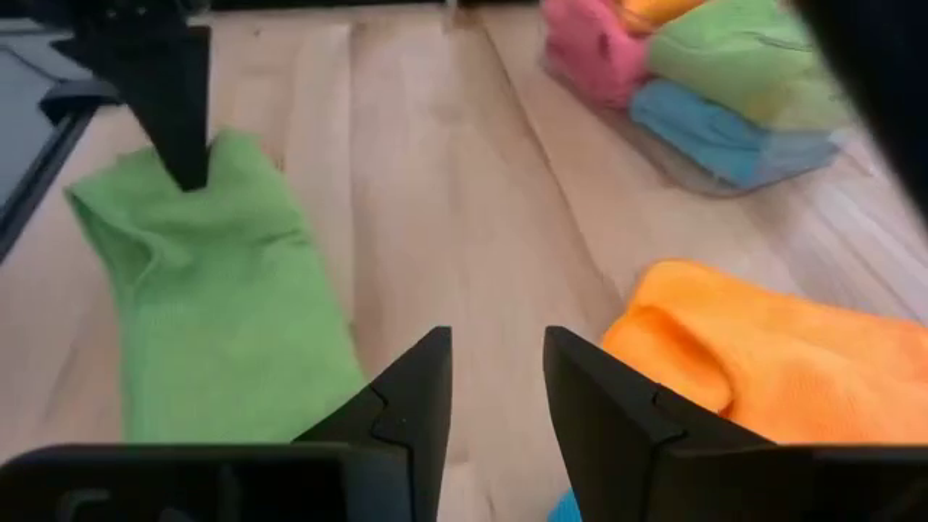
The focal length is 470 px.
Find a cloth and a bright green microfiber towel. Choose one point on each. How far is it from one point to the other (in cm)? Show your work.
Cloth: at (748, 154), depth ≈ 30.4 cm
Bright green microfiber towel: at (239, 363), depth ≈ 22.0 cm
Offset across the image ≈ 31.4 cm
Depth offset = 30.4 - 22.0 = 8.4 cm
Distance = √(offset across the image² + depth offset²) = √(31.4² + 8.4²) = 32.5 cm
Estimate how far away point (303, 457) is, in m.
0.035
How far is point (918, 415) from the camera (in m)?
0.204
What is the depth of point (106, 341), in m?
0.232
